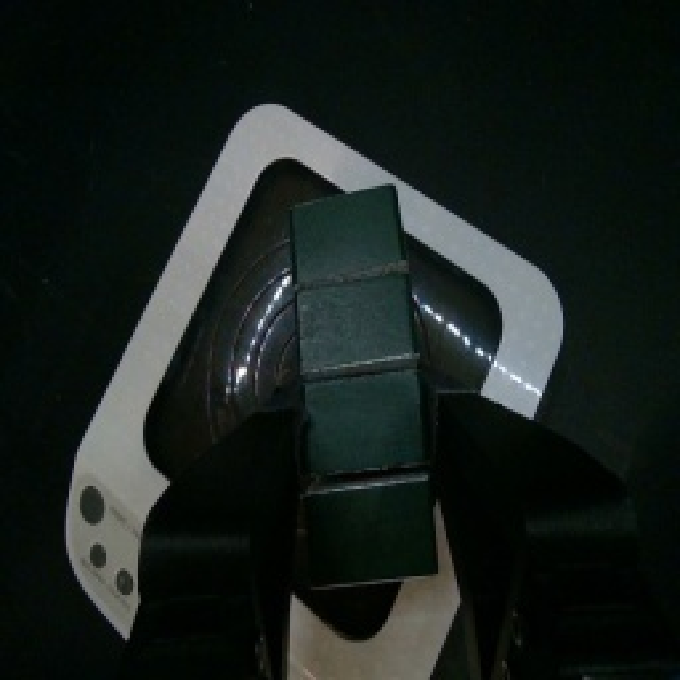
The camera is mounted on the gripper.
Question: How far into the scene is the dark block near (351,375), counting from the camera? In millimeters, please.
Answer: 116 mm.

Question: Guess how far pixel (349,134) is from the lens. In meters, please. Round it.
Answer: 0.20 m.

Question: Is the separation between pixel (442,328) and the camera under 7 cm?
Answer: No.

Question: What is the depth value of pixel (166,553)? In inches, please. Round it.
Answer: 3 in.

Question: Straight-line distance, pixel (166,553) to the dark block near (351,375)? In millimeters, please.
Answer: 59 mm.

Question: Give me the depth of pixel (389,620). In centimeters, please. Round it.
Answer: 15 cm.

